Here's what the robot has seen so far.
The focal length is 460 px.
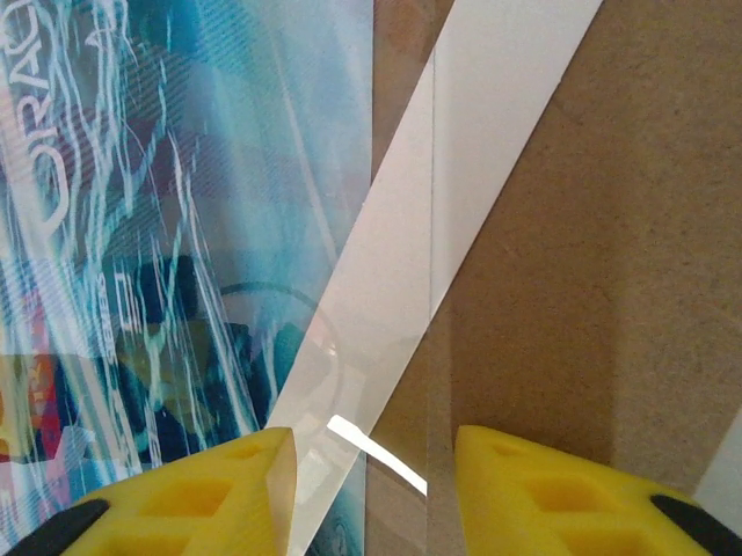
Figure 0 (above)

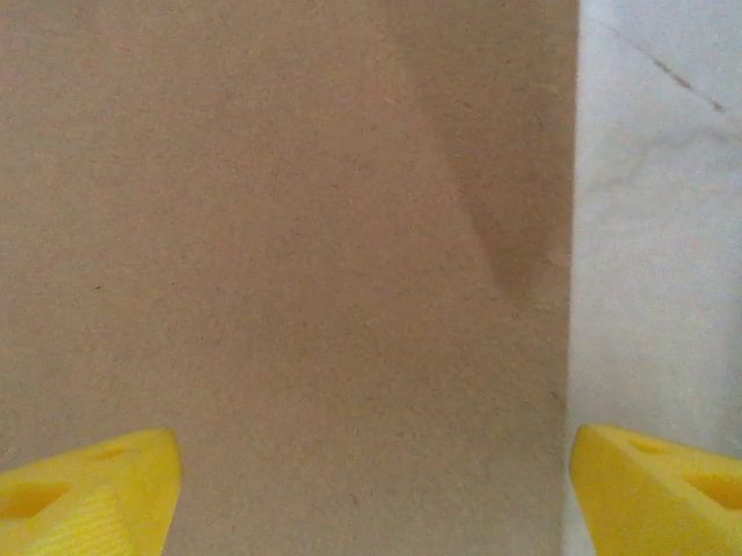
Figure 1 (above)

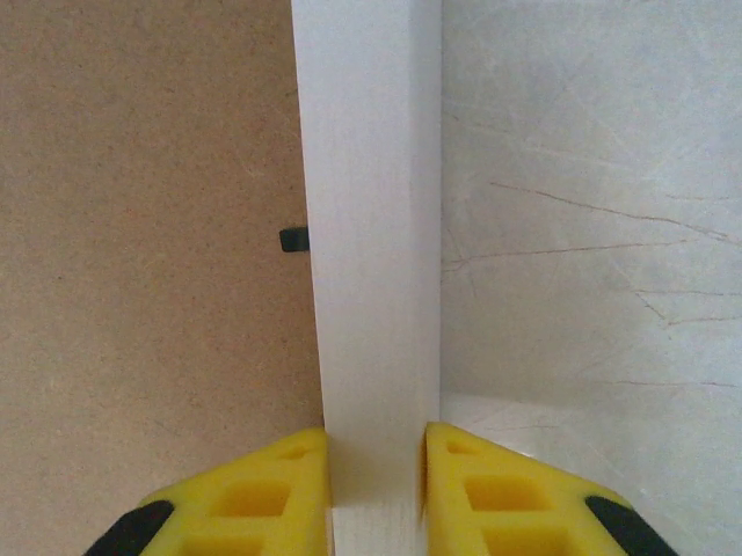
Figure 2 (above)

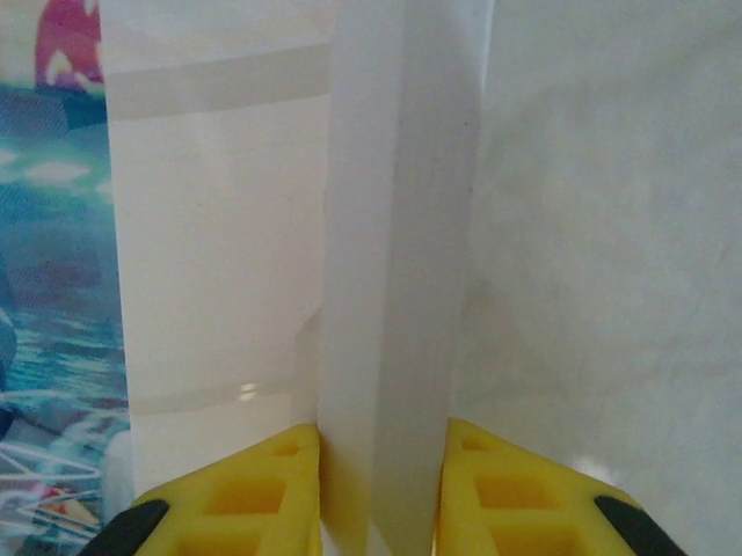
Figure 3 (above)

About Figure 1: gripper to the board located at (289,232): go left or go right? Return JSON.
{"estimate": "left"}

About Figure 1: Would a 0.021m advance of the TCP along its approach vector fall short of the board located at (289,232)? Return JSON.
{"estimate": true}

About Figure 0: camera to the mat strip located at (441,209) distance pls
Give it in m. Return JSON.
{"estimate_m": 0.092}

